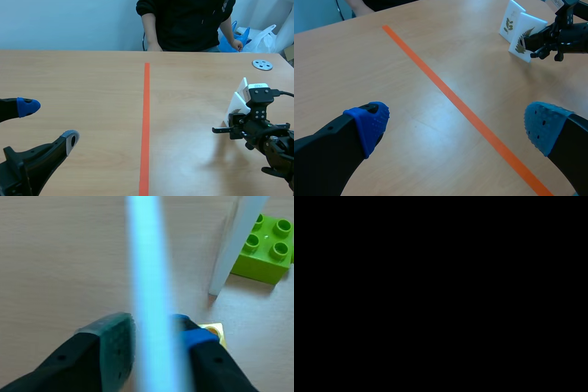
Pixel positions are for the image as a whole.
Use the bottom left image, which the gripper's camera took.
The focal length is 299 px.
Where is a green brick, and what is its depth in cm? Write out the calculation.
Location: (264, 251)
Edge pixels: (257, 280), (288, 220)
Span in the image = sqrt((288 - 257)**2 + (280 - 220)**2) = 68 px
True span ~ 3.8 cm
Distance = focal length * true span / span in the image = 299 * 3.8 / 68 = 16.7 cm
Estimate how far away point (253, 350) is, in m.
0.168
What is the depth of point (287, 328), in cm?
17.4
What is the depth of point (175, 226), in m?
0.197
